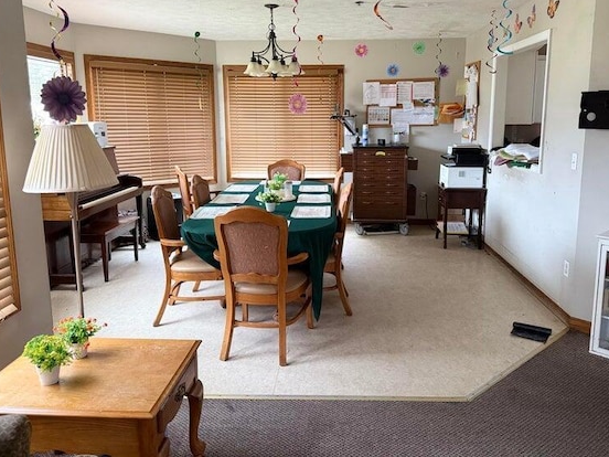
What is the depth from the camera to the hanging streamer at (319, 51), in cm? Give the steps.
Opposite edges: (320, 34), (320, 64)
True span across the view ~ 38.8 cm
Span in the image = 64 - 34 = 30 px
Focal length ~ 440 px
Distance = focal length * true span / span in the image = 440 * 38.8 / 30 = 569.1 cm
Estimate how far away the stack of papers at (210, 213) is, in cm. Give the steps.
Opposite edges: (190, 218), (236, 207)
True span across the view ~ 36.0 cm
Span in the image = sqrt((236 - 190)**2 + (218 - 207)**2) = 47 px
Distance = focal length * true span / span in the image = 440 * 36.0 / 47 = 337.0 cm
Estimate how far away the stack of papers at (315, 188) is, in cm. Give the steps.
Opposite edges: (298, 188), (329, 188)
True span across the view ~ 29.3 cm
Span in the image = 329 - 298 = 31 px
Distance = focal length * true span / span in the image = 440 * 29.3 / 31 = 415.9 cm
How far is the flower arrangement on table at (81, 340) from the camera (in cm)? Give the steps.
Opposite edges: (97, 321), (73, 357)
True span across the view ~ 15.8 cm
Span in the image = sqrt((97 - 73)**2 + (357 - 321)**2) = 43 px
Distance = focal length * true span / span in the image = 440 * 15.8 / 43 = 161.7 cm
